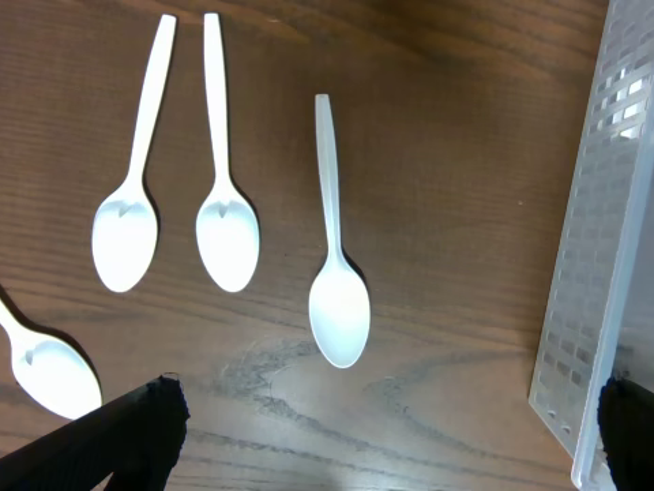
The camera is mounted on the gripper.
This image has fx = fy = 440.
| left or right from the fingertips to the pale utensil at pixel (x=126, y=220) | left |
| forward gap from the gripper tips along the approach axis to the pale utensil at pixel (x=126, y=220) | 6.8 inches |
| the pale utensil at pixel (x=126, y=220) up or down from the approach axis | down |
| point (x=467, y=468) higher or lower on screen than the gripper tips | lower |
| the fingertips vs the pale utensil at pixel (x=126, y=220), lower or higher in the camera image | lower |
